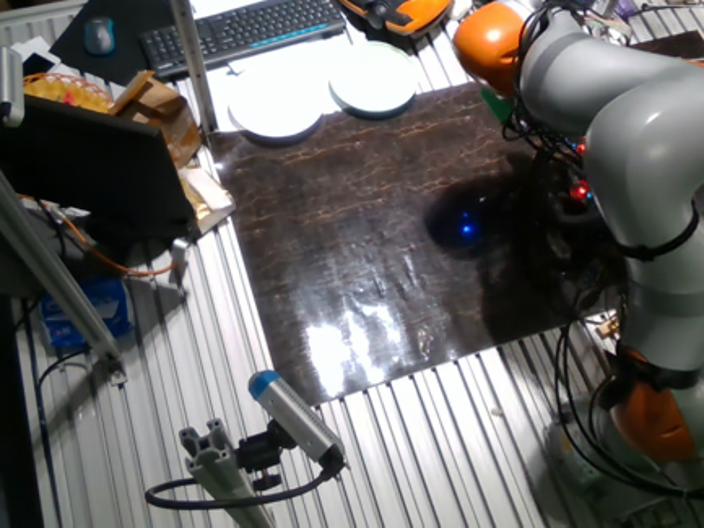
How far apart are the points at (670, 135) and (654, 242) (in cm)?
13.1
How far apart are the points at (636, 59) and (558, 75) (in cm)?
9.9
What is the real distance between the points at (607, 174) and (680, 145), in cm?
8.3
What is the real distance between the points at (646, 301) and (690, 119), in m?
0.24
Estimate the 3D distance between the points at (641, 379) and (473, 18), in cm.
58.3
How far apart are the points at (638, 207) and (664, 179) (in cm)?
4.2
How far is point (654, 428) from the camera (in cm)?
95.0
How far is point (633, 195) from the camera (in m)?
0.82
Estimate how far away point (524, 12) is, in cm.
112.8
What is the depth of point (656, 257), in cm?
87.5
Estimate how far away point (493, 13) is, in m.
1.12
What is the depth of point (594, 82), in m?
0.94
